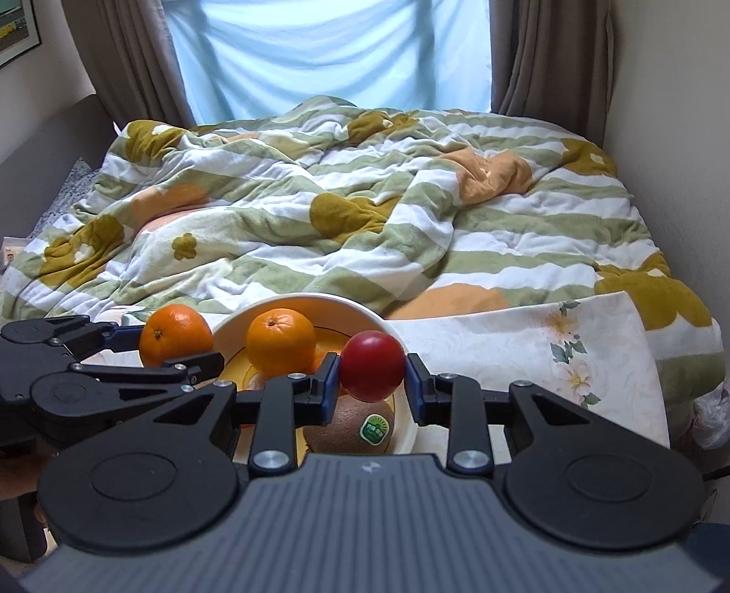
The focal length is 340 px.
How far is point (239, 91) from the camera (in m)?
1.243
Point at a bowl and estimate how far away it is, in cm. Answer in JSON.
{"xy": [320, 299], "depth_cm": 28.7}
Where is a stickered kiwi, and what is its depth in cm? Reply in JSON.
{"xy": [350, 426], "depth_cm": 19.9}
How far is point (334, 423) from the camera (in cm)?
20.1
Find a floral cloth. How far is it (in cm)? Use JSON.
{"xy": [524, 346], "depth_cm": 27.2}
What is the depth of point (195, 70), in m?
1.143
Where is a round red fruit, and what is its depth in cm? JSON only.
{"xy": [371, 361], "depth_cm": 12.9}
